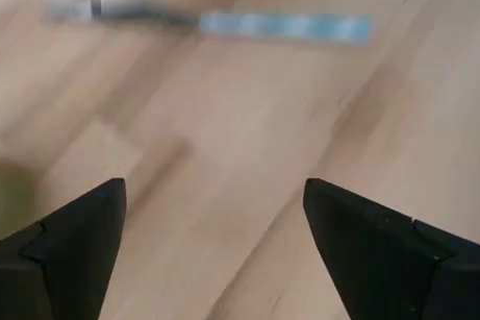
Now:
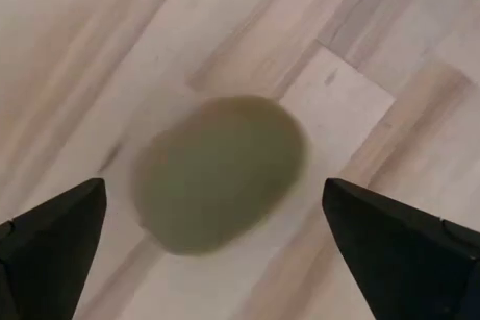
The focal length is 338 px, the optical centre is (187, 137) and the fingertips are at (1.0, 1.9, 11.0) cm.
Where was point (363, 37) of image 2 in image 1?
[127, 107]
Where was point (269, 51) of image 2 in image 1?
[58, 118]
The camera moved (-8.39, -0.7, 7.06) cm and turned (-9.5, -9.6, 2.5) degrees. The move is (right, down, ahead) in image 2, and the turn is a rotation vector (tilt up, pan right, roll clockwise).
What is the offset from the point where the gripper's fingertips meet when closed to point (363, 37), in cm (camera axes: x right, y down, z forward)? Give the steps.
Match in image 1: (127, 107)
Lens distortion: small
With the camera's turn undone = (127, 107) rotated by (9.5, 9.6, -2.5) degrees = (181, 51)
Disparity in x = 181 - 363 = -182 px
Pixels from centre = 181 - 187 = -6 px
Depth = (focal length · move right - pixels from centre · move ahead) / disparity = (338 · (-8.39) - (-6) · 7.06) / (-182) = (-2835.82 - (-42.36)) / (-182) = -2793.46 / (-182) = 15.3 cm
Right of the camera = (x - centre x) · depth / focal length = (363 - 187) · 15.3 / 338 = 8.0 cm
Down from the camera = (y - centre y) · depth / focal length = (37 - 137) · 15.3 / 338 = -4.5 cm
Offset = (right, down, depth) - fingertips = (8.0, -4.5, 15.3) - (1.0, 1.9, 11.0) = (7.0, -6.4, 4.3) cm
Between the fingers? no
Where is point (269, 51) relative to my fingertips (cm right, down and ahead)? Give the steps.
Match in image 1: (58, 118)
Lens distortion: small
With the camera's turn undone = (58, 118) rotated by (9.5, 9.6, -2.5) degrees = (116, 67)
Disparity in x = 116 - 269 = -153 px
Pixels from centre = 116 - 187 = -71 px
Depth = (focal length · move right - pixels from centre · move ahead) / disparity = (338 · (-8.39) - (-71) · 7.06) / (-153) = (-2835.82 - (-501.26)) / (-153) = -2334.56 / (-153) = 15.3 cm
Right of the camera = (x - centre x) · depth / focal length = (269 - 187) · 15.3 / 338 = 3.7 cm
Down from the camera = (y - centre y) · depth / focal length = (51 - 137) · 15.3 / 338 = -3.9 cm
Offset = (right, down, depth) - fingertips = (3.7, -3.9, 15.3) - (1.0, 1.9, 11.0) = (2.7, -5.8, 4.3) cm
Between the fingers? no
